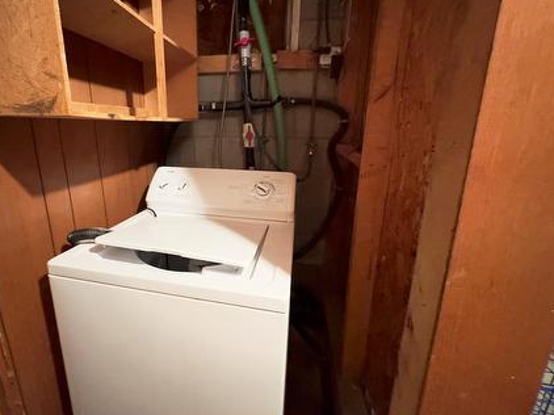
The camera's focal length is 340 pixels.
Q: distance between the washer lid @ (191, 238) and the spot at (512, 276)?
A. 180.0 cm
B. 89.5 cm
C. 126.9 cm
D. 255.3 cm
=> B.
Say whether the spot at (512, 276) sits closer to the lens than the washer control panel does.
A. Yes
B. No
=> A.
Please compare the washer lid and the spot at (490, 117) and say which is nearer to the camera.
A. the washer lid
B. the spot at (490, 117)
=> B.
